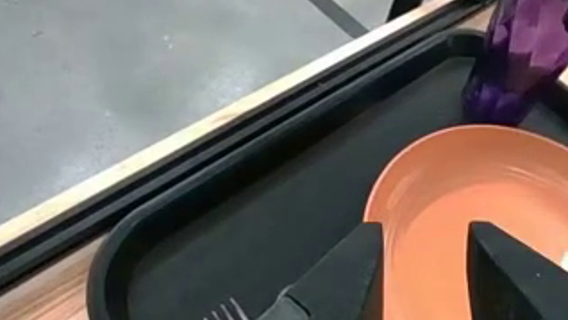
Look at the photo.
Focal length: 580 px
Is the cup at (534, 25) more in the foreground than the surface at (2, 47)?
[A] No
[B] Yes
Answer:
[B]
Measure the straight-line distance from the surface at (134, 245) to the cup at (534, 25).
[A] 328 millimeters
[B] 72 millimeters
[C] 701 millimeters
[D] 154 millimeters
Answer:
[A]
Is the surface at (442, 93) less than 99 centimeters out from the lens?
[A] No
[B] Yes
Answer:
[B]
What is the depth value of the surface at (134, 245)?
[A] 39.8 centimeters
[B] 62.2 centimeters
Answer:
[A]
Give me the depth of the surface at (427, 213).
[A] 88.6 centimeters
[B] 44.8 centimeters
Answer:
[B]
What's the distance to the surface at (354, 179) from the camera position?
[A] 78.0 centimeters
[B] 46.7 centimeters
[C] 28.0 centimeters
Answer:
[B]
